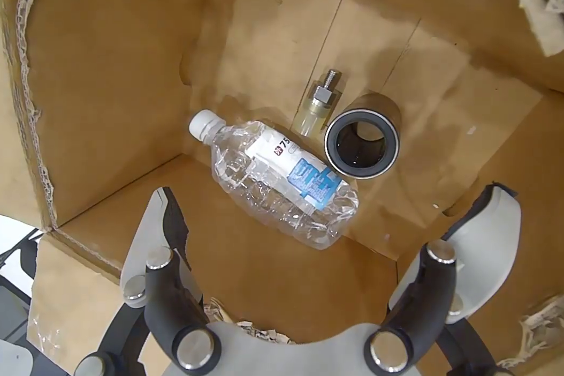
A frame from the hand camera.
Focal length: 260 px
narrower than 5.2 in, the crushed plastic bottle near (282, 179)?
yep
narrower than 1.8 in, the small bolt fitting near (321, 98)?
yep
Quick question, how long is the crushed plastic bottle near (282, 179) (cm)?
18.5 cm.
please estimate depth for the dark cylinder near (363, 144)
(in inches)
Approximately 8.4 in.
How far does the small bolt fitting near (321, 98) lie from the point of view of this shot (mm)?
Looks like 226 mm.
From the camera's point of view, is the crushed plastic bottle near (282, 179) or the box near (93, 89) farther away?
The crushed plastic bottle, I'd say.
